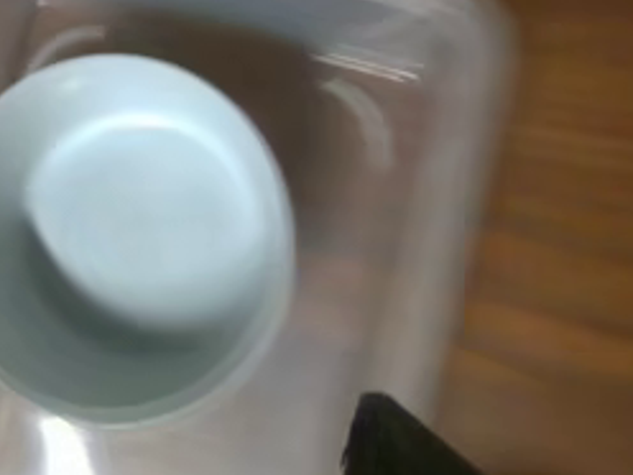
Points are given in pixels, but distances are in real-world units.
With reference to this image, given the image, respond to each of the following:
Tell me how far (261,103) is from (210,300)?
0.082 meters

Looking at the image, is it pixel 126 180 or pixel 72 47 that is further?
pixel 72 47

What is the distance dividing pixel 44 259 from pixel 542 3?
0.679ft

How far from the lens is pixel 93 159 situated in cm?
29.5

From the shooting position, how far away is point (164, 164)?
29.5 cm

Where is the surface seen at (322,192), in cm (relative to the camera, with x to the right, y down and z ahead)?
(0.1, -1.8, 32.9)

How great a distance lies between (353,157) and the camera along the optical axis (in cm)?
32.7

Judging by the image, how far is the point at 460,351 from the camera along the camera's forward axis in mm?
330

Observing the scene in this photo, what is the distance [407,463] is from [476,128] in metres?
0.255

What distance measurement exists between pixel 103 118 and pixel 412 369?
0.148m

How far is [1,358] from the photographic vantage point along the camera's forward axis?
273mm

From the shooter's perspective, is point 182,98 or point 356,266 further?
point 356,266

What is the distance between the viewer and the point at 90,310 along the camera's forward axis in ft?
0.992

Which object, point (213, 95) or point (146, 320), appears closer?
point (213, 95)

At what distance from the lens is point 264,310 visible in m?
0.275

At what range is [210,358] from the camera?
28.6 cm

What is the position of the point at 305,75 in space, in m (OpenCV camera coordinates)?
(-0.005, -0.064, 0.327)

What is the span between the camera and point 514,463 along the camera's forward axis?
1.084 ft

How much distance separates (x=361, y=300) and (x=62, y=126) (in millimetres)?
131

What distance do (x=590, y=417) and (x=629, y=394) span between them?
15 mm

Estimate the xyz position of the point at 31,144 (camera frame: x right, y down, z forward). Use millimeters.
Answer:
(-101, -33, 282)

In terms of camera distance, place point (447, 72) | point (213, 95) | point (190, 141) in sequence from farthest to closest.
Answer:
point (447, 72) > point (190, 141) > point (213, 95)

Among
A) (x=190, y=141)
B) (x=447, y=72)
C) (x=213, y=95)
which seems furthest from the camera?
(x=447, y=72)
